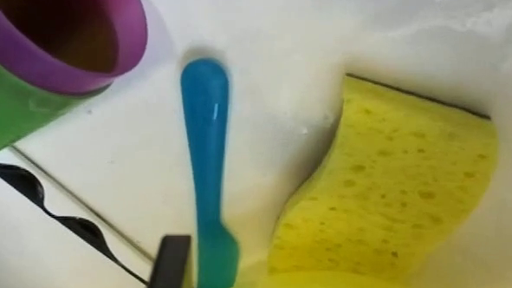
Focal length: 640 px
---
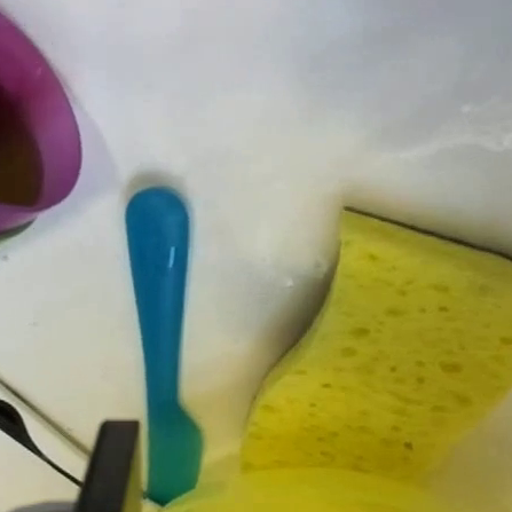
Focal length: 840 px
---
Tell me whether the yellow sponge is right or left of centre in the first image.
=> Right
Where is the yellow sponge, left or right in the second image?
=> Right
